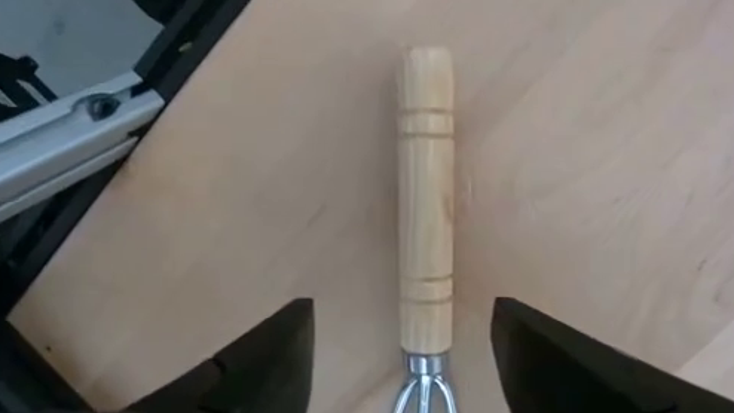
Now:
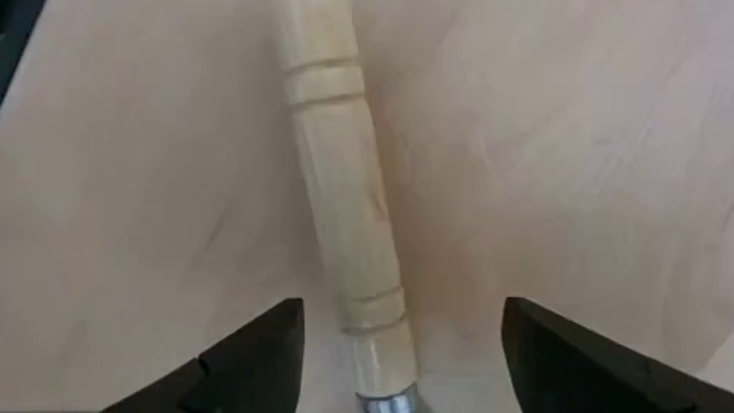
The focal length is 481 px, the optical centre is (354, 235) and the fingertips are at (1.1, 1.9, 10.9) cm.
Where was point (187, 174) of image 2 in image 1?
[303, 170]
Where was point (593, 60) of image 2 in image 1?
[618, 139]
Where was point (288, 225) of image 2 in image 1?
[373, 218]
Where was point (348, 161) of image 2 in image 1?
[433, 179]
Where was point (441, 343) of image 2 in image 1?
[473, 324]
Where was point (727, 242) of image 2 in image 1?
[696, 289]
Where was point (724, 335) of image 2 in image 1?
[687, 356]
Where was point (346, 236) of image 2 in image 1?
[420, 231]
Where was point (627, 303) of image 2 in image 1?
[617, 319]
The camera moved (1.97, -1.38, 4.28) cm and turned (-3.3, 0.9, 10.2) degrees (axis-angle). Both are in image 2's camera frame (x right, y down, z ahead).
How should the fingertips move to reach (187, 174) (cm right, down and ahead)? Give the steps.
In image 1: (303, 170)
Lens distortion: small
Without the rotation = (303, 170) rotated by (3.3, -0.9, -10.2) degrees = (282, 152)
Shift in x = 282 - 187 = 95 px
Pixels from centre = 282 - 354 = -72 px
Depth = (focal length × move right - pixels from centre × move ahead) / shift = (481 × 1.97 - (-72) × 4.28) / 95 = (947.57 - (-308.16)) / 95 = 1255.73 / 95 = 13.2 cm
Right of the camera = (x - centre x) × depth / focal length = (187 - 354) × 13.2 / 481 = -4.6 cm
Down from the camera = (y - centre y) × depth / focal length = (174 - 235) × 13.2 / 481 = -1.7 cm
From the fingertips = (right, down, depth) - fingertips = (-4.6, -1.7, 13.2) - (1.1, 1.9, 10.9) = (-5.7, -3.6, 2.3) cm
Between the fingers? no
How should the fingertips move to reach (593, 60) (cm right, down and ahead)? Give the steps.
In image 1: (618, 139)
Lens distortion: small
Without the rotation = (618, 139) rotated by (3.3, -0.9, -10.2) degrees = (589, 66)
Shift in y = 66 - 60 = 6 px, too small to triangulate
Depth ≈ 11.3 cm
Right of the camera = (x - centre x) × depth / focal length = (593 - 354) × 11.3 / 481 = 5.6 cm
Down from the camera = (y - centre y) × depth / focal length = (60 - 235) × 11.3 / 481 = -4.1 cm
From the fingertips = (right, down, depth) - fingertips = (5.6, -4.1, 11.3) - (1.1, 1.9, 10.9) = (4.5, -6.0, 0.4) cm
Between the fingers? no
